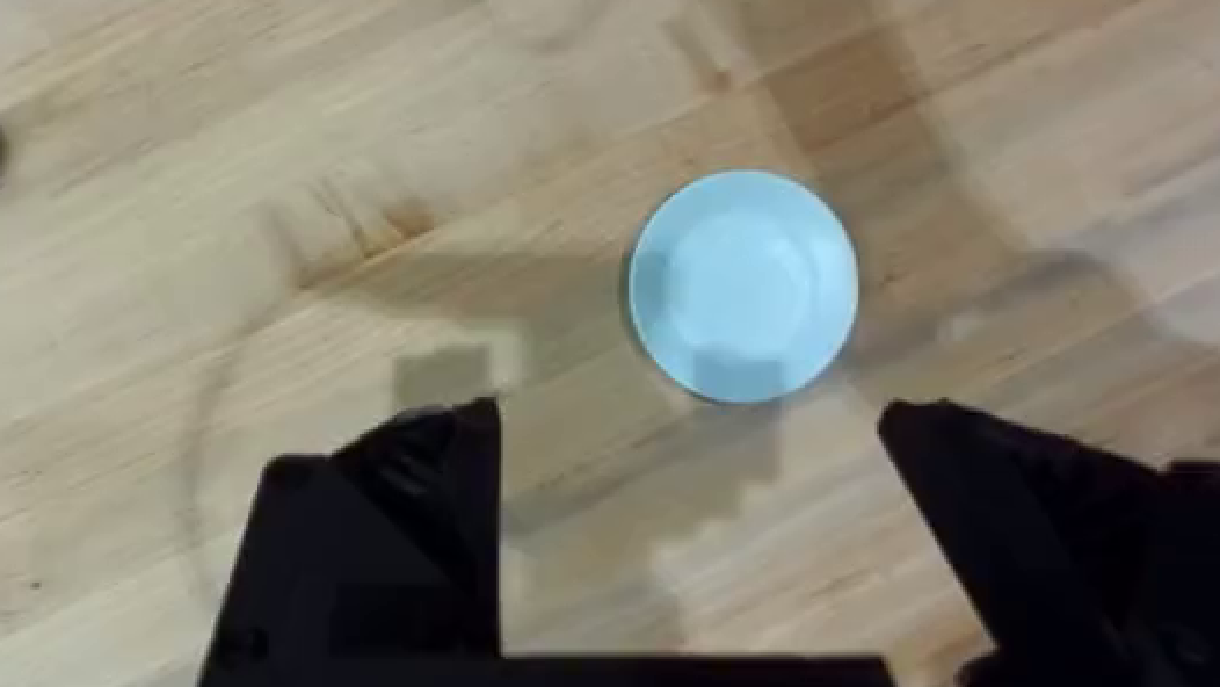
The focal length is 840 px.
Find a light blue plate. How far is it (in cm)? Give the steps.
Position in the image: (743, 272)
Endpoints: (743, 172), (743, 402)
Apparent size = 402 - 172 = 230 px
Real size ≈ 11.4 cm
Depth = focal length * real size / apparent size = 840 * 11.4 / 230 = 41.6 cm
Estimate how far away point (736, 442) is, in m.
0.43
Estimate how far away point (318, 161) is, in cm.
41.4
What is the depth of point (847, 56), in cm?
42.7
